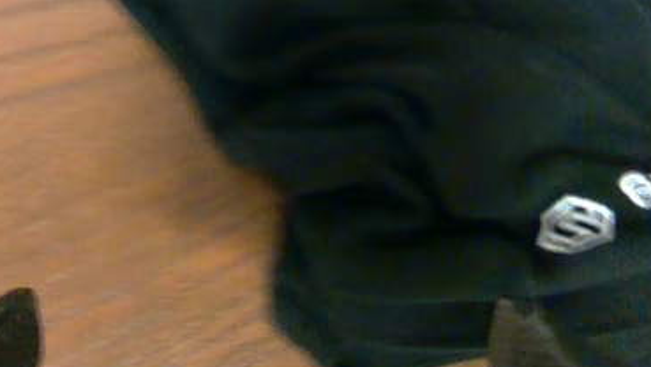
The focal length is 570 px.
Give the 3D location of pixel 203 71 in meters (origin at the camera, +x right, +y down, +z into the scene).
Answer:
(-0.042, -0.038, 0.191)

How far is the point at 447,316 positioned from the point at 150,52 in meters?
0.13

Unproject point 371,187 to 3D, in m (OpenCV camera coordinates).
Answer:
(0.014, 0.001, 0.186)

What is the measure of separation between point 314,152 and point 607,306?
98mm

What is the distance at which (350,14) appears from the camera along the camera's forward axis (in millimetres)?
189

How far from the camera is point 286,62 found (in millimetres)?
189

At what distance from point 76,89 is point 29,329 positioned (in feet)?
0.42

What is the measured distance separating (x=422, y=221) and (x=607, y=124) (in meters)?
0.07

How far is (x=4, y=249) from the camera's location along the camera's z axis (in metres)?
0.18

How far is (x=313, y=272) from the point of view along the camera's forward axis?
7.15 inches

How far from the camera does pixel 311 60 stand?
189mm

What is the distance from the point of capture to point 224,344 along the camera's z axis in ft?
0.60

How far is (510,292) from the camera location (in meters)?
0.18

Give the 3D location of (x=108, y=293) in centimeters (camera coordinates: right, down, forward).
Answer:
(-7.1, 3.6, 18.4)

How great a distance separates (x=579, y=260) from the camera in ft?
0.60

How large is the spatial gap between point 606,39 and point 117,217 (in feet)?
0.56

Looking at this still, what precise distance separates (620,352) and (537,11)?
0.11 meters

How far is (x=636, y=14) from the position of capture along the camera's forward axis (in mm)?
194
